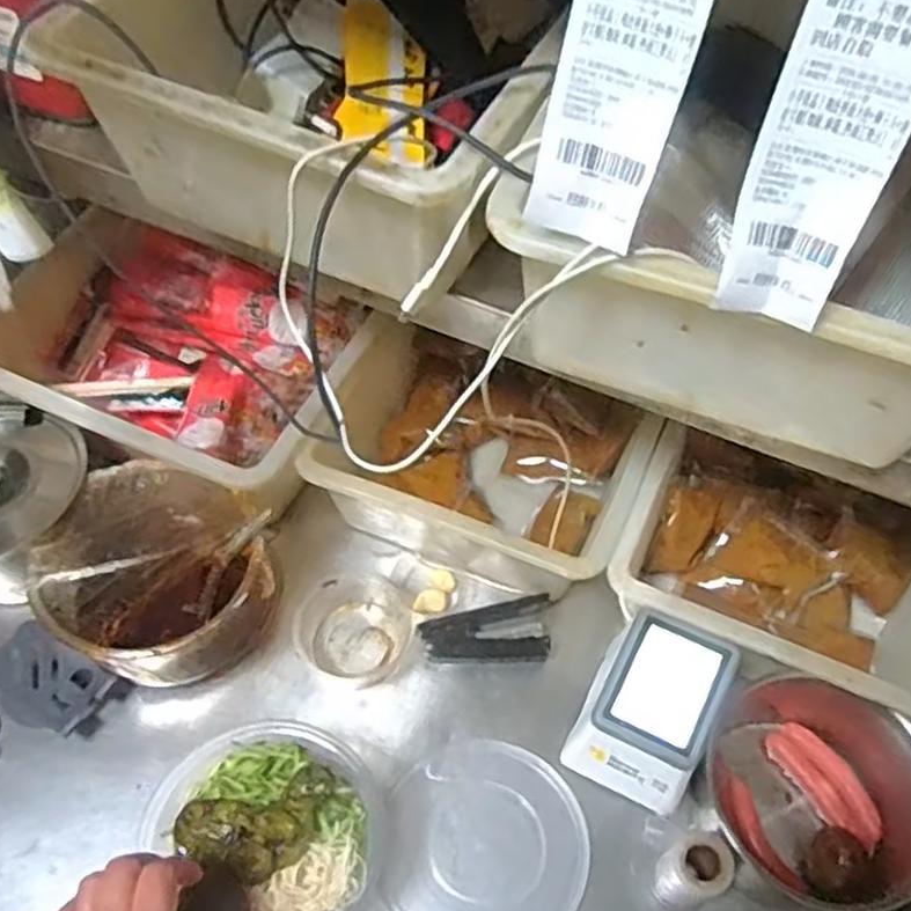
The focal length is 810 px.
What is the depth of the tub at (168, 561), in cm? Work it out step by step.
Opposite edges: (26, 577), (280, 577)
True size ~ 21.4 cm
Apparent size = 280 - 26 = 254 px
Depth = focal length * true size / apparent size = 810 * 21.4 / 254 = 68.2 cm
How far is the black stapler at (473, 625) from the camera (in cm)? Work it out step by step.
Opposite edges: (416, 631), (553, 604)
True size ~ 12.3 cm
Apparent size = sqrt((553 - 416)**2 + (631 - 604)**2) = 140 px
Depth = focal length * true size / apparent size = 810 * 12.3 / 140 = 71.2 cm
